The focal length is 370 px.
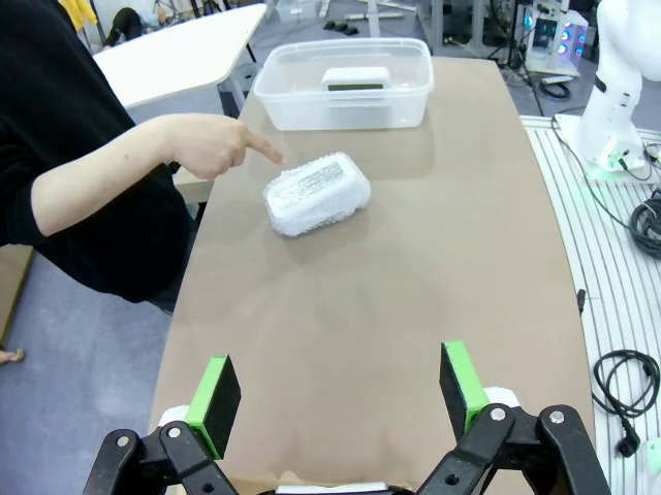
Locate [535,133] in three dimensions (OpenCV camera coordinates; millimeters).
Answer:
(510, -304, 822)

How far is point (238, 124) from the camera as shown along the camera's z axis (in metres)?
0.451

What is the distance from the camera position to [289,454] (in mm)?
411

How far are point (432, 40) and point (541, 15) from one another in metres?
0.841

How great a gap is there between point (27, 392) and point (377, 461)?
2075 mm

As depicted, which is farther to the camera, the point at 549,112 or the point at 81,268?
the point at 549,112

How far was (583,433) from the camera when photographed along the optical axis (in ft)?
0.249

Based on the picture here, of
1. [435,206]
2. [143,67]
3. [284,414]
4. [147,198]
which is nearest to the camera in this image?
[284,414]

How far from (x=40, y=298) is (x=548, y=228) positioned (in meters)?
2.448

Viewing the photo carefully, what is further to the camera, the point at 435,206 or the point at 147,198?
the point at 147,198

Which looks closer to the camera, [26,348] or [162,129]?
[162,129]

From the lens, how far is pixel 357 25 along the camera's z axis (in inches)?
114.57

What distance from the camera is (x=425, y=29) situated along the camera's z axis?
244.1 cm

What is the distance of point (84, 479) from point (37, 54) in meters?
1.699

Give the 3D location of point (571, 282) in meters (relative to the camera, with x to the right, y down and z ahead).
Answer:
(0.350, 0.042, 0.476)

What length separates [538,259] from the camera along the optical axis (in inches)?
19.83

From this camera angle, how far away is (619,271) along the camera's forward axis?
0.603m

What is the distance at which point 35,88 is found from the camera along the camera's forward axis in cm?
35.2

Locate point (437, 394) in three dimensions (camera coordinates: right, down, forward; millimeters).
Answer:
(127, 173, 427)

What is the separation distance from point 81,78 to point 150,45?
0.977m

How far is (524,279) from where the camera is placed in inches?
19.27

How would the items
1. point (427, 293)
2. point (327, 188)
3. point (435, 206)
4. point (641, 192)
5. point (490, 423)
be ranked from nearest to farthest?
1. point (490, 423)
2. point (427, 293)
3. point (327, 188)
4. point (435, 206)
5. point (641, 192)

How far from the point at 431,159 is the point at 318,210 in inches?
9.29
